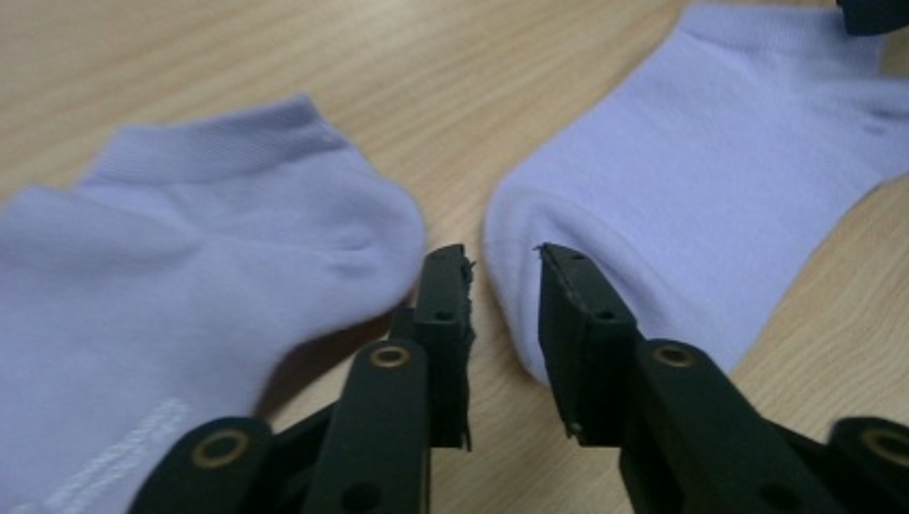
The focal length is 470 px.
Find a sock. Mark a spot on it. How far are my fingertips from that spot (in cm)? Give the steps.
Where the fingertips would meet: at (494, 288), depth ≈ 11.4 cm
Sock: at (699, 180), depth ≈ 13.8 cm
Forward = object depth - fingertip depth = 13.8 - 11.4 = 2.4 cm
Right of the fingertips ≈ 6.4 cm
Down from the fingertips ≈ -3.0 cm
Distance = √(forward² + right² + down²) = √(2.4² + 6.4² + (-3.0)²) = 7.5 cm
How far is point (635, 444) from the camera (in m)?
0.068
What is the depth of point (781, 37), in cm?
15.8
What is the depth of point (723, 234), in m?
0.129
